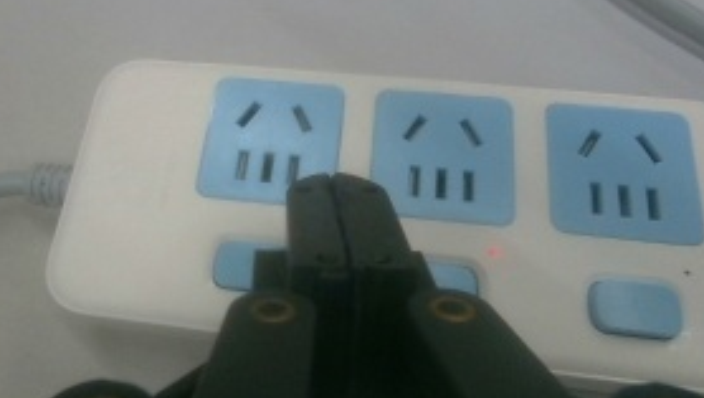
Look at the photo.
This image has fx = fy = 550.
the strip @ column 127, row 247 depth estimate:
12.6cm.
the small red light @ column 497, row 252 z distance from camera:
13.0cm.
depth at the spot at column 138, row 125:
13.7cm.
